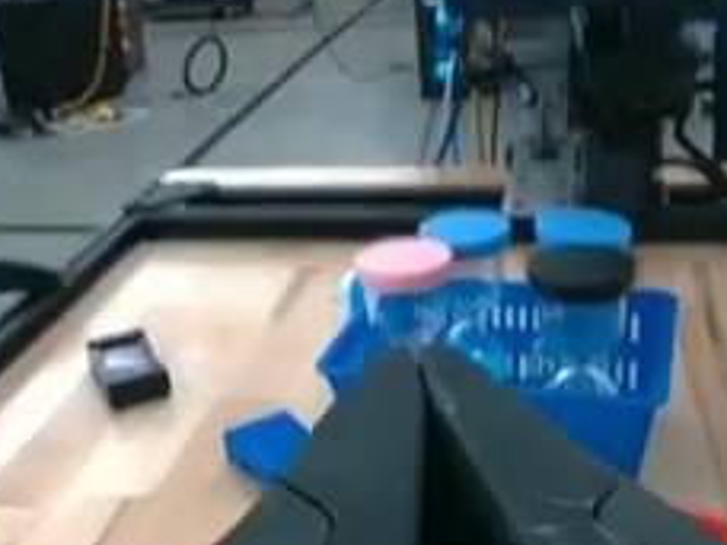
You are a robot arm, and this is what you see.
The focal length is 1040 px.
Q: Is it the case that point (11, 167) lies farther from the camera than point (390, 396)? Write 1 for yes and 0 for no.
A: 1
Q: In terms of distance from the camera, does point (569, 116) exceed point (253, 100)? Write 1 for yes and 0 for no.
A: 0
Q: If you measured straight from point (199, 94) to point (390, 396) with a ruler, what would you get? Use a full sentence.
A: The direct distance between point (199, 94) and point (390, 396) works out to 4762 mm.
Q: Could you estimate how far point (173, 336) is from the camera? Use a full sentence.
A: The depth of point (173, 336) is 642 mm.
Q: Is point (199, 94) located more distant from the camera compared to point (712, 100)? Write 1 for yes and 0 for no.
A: 1
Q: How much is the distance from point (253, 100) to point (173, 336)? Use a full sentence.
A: distance from point (253, 100) to point (173, 336) is roughly 3995 mm
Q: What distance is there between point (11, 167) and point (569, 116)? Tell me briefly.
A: Straight-line distance, point (11, 167) to point (569, 116): 3563 mm.
